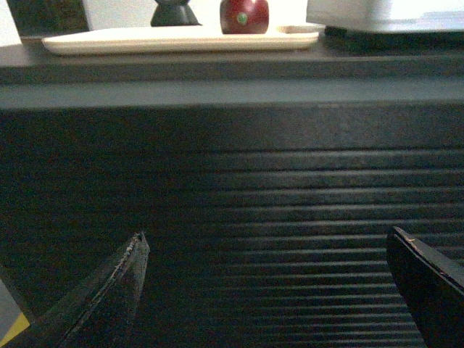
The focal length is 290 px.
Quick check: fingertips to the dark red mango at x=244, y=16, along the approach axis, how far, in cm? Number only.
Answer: 36.9
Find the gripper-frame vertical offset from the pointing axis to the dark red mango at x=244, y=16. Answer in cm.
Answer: 6.2 up
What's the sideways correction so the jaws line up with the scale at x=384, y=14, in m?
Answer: 0.124 right
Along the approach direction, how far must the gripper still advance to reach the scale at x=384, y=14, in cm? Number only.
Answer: 22.4
